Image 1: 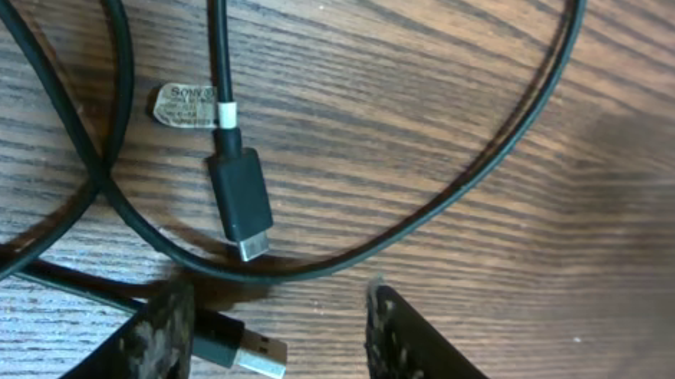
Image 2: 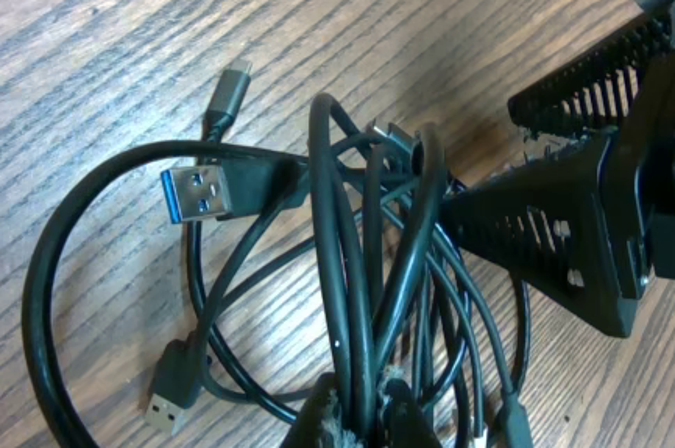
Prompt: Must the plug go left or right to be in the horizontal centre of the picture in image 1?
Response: right

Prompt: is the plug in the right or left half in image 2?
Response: left

